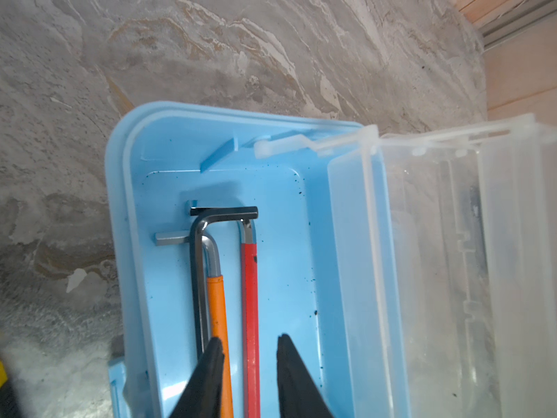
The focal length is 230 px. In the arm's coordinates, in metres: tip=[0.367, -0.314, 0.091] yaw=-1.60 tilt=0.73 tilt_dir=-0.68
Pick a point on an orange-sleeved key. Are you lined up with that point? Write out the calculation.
Orange-sleeved key: pixel (219, 307)
Going straight down, the gripper lands at: (196, 308)
Gap right in the image ≈ 0.015 m
Gap up in the image ≈ -0.002 m
Image right, in the arm's axes = (cos(yaw), sin(yaw)) = (cos(-1.60), sin(-1.60)) = (-0.029, -1.000)
Image up, in the arm's axes = (-sin(yaw), cos(yaw)) = (1.000, -0.029)
Move = gap right × image right + gap up × image up = 0.015 × (-0.029, -1.000) + (-0.002) × (1.000, -0.029) = (-0.002, -0.015) m
New position = tip + move = (0.367, -0.314) + (-0.002, -0.015) = (0.365, -0.329) m
Distance to move = √((-0.002)² + (-0.015)²) = 0.015 m
Lined up (within 0.02 m)? 0.015 < 0.02, so yes
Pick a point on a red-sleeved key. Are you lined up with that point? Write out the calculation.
Red-sleeved key: pixel (250, 289)
Going straight down, the gripper lands at: (196, 308)
Gap right in the image ≈ 0.040 m
Gap up in the image ≈ 0.008 m
Image right, in the arm's axes = (cos(yaw), sin(yaw)) = (cos(-1.60), sin(-1.60)) = (-0.029, -1.000)
Image up, in the arm's axes = (-sin(yaw), cos(yaw)) = (1.000, -0.029)
Move = gap right × image right + gap up × image up = 0.040 × (-0.029, -1.000) + 0.008 × (1.000, -0.029) = (0.007, -0.040) m
New position = tip + move = (0.367, -0.314) + (0.007, -0.040) = (0.374, -0.354) m
Distance to move = √(0.007² + (-0.040)²) = 0.041 m
Lined up (within 0.02 m)? 0.041 ≥ 0.02, so no
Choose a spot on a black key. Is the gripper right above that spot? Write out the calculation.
Black key: pixel (197, 289)
Going straight down, the gripper lands at: (196, 308)
Gap right in the image ≈ 0.000 m
Gap up in the image ≈ 0.011 m
Image right, in the arm's axes = (cos(yaw), sin(yaw)) = (cos(-1.60), sin(-1.60)) = (-0.029, -1.000)
Image up, in the arm's axes = (-sin(yaw), cos(yaw)) = (1.000, -0.029)
Move = gap right × image right + gap up × image up = 0.000 × (-0.029, -1.000) + 0.011 × (1.000, -0.029) = (0.011, 0.000) m
New position = tip + move = (0.367, -0.314) + (0.011, 0.000) = (0.378, -0.314) m
Distance to move = √(0.011² + 0.000²) = 0.011 m
Lined up (within 0.02 m)? 0.011 < 0.02, so yes
